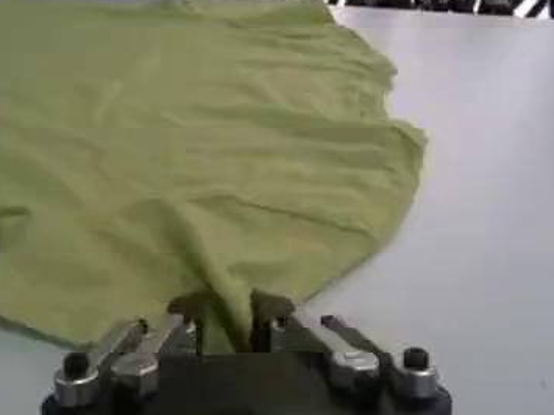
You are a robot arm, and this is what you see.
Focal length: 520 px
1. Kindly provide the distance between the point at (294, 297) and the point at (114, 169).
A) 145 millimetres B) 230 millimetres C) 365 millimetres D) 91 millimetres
A
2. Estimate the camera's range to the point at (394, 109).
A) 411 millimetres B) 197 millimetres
A
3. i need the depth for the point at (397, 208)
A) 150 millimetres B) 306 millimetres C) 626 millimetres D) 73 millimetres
B
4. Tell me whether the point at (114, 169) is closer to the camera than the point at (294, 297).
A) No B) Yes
A
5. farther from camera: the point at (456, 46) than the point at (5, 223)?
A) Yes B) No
A
